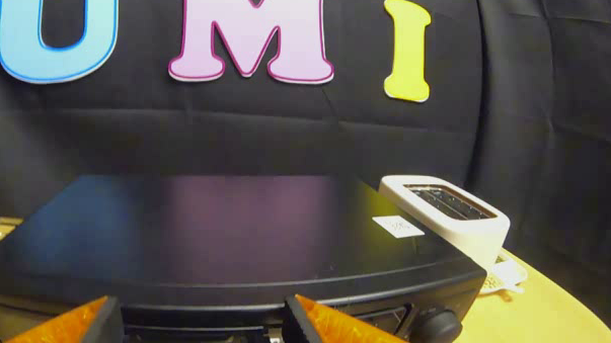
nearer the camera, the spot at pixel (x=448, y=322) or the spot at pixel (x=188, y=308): spot at pixel (x=188, y=308)
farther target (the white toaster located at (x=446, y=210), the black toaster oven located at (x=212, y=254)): white toaster
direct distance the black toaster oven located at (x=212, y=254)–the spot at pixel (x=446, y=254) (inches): 6.1
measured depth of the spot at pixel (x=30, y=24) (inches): 17.2
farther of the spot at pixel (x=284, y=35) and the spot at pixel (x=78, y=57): spot at pixel (x=284, y=35)
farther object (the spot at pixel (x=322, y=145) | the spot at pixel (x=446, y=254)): spot at pixel (x=322, y=145)
